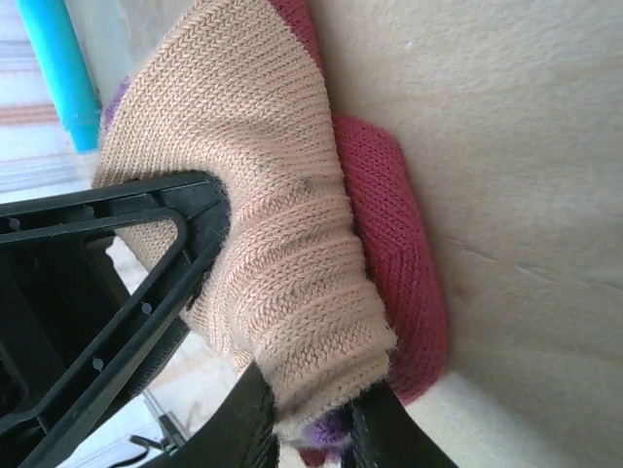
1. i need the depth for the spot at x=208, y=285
About 9.1 cm
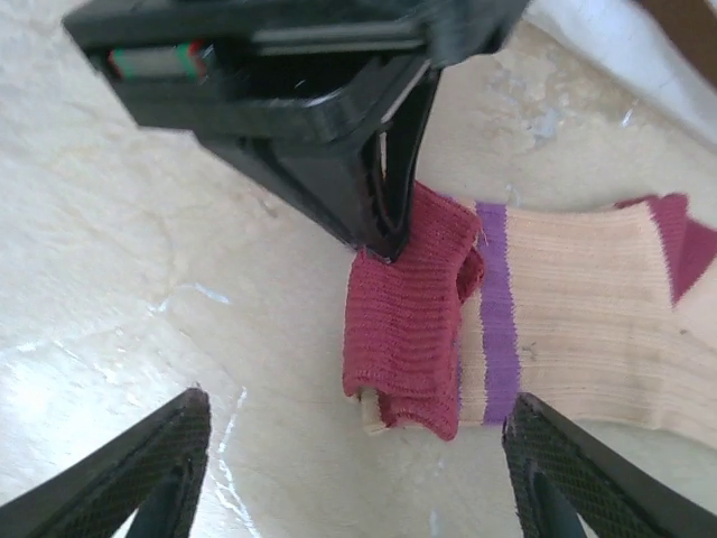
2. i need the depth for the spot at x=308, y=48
About 8.0 cm
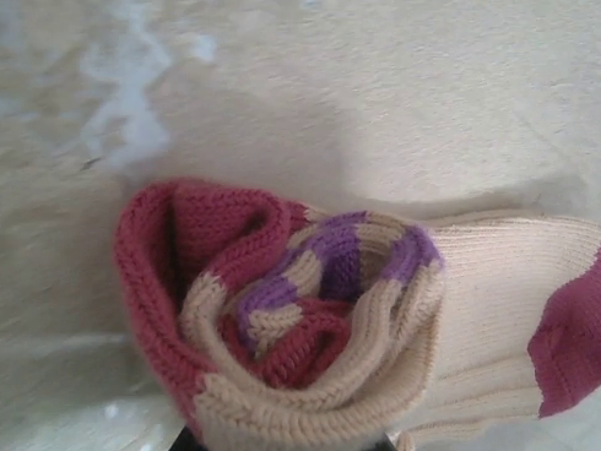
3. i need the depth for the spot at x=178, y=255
About 7.9 cm
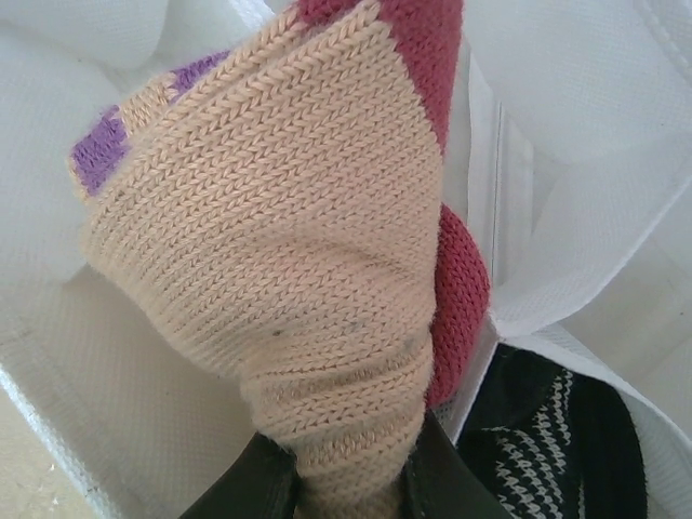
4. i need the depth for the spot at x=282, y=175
About 6.3 cm
